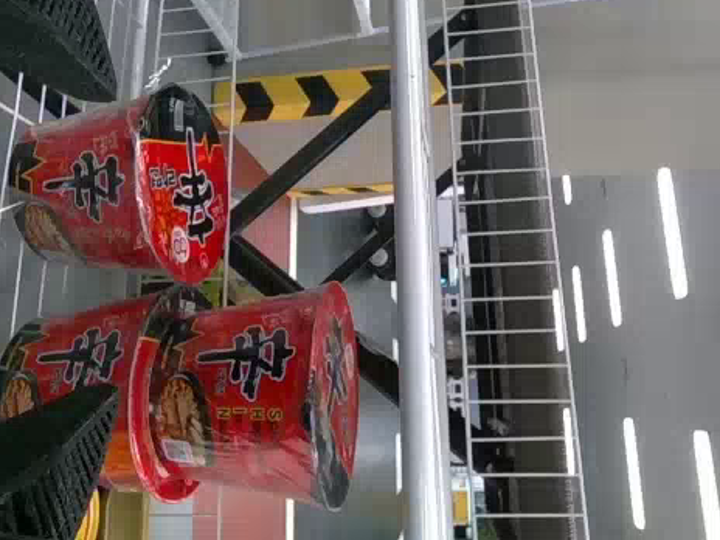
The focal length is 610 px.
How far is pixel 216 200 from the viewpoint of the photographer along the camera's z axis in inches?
18.12

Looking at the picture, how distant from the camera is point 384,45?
1.658m

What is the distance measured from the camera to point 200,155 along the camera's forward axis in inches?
17.48

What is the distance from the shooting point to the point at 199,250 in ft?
1.429

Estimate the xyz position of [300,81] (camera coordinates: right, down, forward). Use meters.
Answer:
(-0.165, -0.520, 1.657)

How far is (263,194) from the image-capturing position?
2.313ft

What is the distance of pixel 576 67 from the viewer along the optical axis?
1.567 metres

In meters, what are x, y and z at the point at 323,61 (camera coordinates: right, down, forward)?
(-0.103, -0.588, 1.688)

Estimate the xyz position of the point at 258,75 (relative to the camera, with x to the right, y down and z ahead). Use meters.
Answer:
(-0.292, -0.562, 1.729)

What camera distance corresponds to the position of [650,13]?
5.100 feet

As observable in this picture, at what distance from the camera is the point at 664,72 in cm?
152.7

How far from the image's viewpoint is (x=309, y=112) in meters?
1.687
